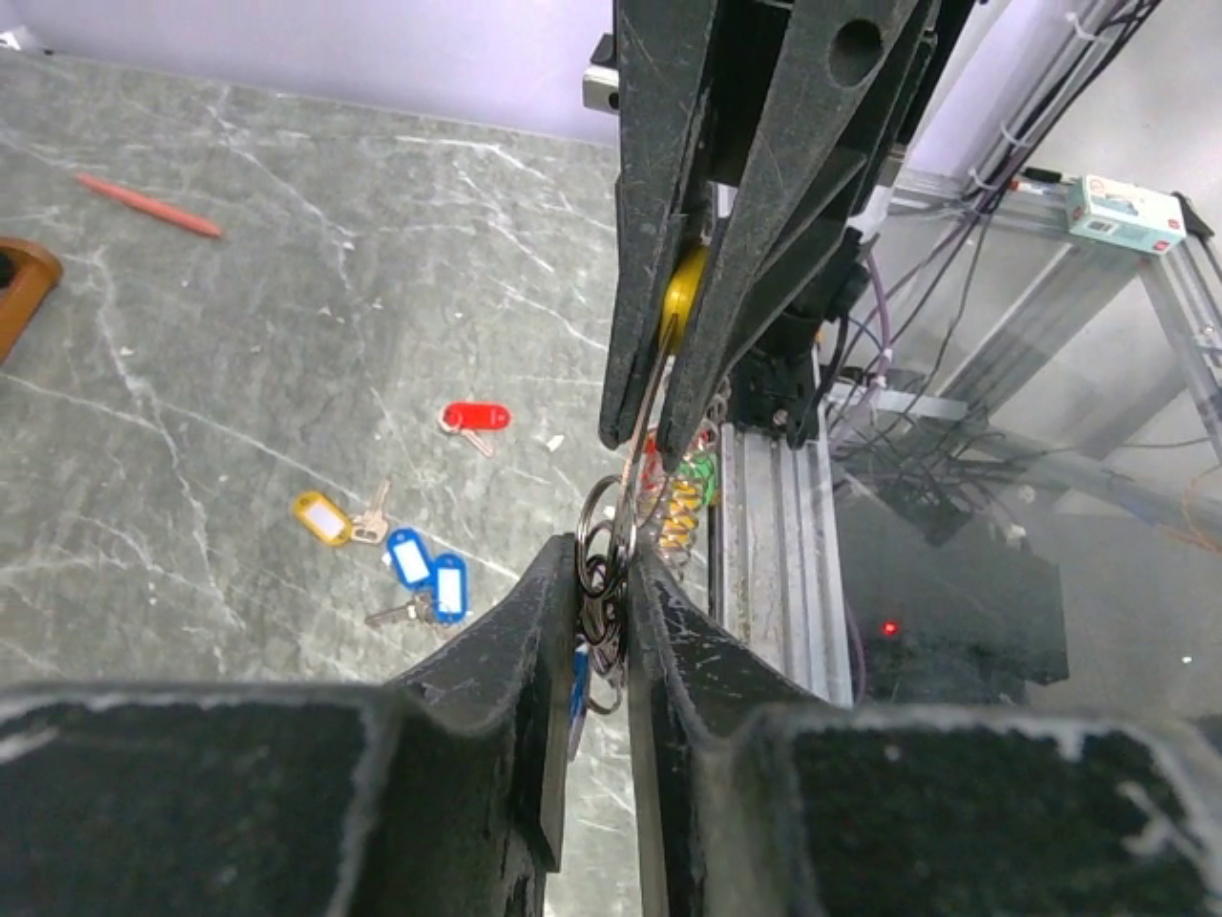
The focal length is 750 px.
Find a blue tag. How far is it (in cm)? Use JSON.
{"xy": [451, 600], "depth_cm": 49.5}
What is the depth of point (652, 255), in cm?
13.8
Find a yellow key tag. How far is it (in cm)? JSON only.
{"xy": [316, 511], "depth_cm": 51.3}
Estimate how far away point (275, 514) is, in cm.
51.1
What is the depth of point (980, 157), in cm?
79.9
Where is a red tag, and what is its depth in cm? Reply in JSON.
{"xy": [468, 415], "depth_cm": 57.3}
